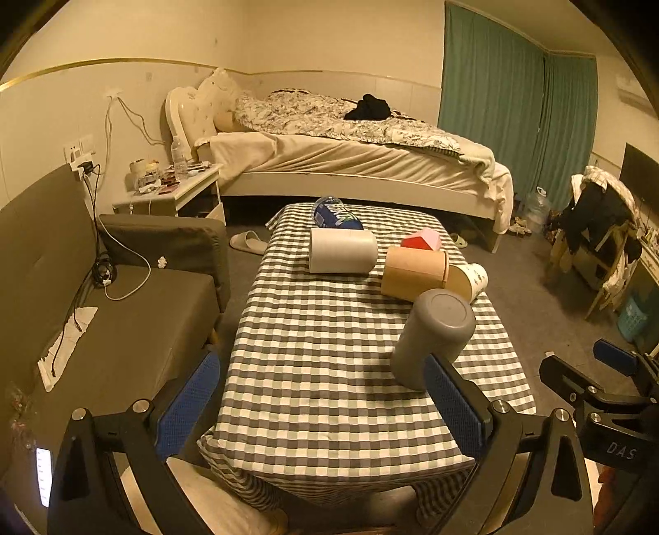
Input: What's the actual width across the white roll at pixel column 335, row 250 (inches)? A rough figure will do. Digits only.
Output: 3
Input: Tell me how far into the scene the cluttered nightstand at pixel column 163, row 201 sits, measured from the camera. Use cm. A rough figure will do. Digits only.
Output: 82
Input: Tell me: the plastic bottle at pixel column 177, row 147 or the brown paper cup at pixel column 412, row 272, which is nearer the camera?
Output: brown paper cup
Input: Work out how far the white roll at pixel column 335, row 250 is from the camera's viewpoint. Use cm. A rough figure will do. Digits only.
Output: 37
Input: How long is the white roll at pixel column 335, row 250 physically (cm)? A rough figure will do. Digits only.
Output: 10
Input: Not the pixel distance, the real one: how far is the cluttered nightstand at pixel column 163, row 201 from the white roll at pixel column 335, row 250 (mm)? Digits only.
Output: 826
